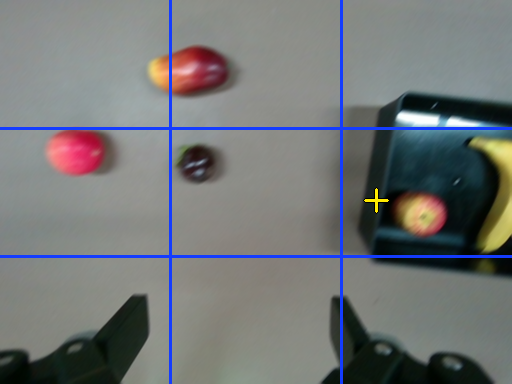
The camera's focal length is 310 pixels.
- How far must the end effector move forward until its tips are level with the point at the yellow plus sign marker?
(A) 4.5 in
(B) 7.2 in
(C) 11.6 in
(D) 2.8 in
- (C)
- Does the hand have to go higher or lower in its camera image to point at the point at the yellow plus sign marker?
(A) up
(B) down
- (A)
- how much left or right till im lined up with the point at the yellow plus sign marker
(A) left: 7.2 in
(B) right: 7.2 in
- (B)
